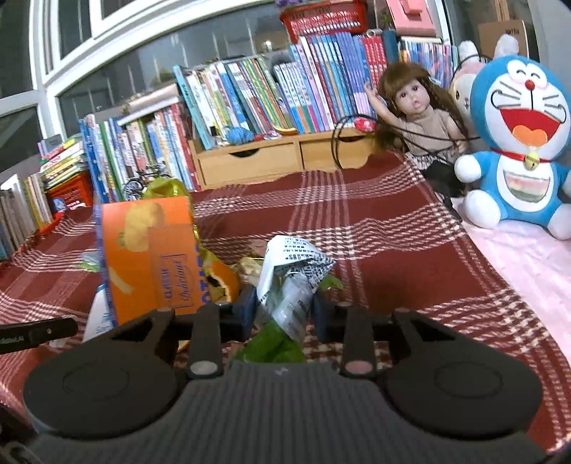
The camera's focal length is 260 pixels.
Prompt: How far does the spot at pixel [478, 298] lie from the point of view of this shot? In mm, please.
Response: roughly 185mm

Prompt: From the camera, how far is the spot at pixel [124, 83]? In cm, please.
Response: roughly 77.3cm

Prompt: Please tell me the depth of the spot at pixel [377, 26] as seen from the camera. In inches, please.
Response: roughly 18.7in

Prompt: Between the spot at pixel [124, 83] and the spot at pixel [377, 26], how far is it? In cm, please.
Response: roughly 88.3cm

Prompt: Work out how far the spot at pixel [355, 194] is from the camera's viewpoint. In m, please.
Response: roughly 0.427m

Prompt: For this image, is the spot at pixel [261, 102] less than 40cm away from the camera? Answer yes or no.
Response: no

